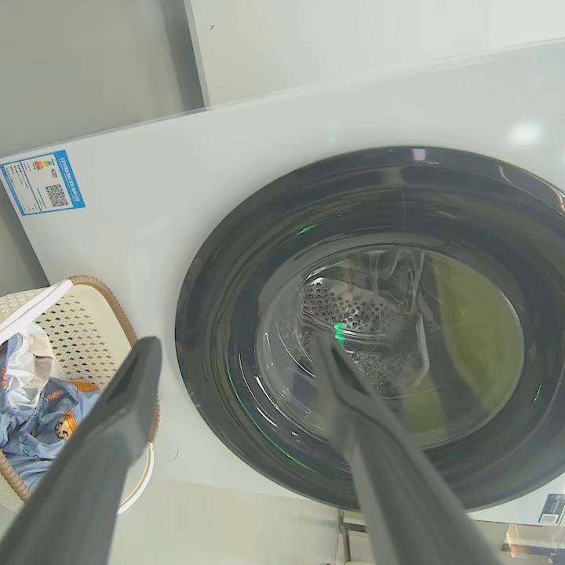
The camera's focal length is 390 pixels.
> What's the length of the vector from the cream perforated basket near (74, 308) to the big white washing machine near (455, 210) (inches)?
17.5 in
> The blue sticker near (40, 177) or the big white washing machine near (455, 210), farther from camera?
the blue sticker
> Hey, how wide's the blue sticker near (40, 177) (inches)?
2.5 in
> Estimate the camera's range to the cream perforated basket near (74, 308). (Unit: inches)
19.7 in
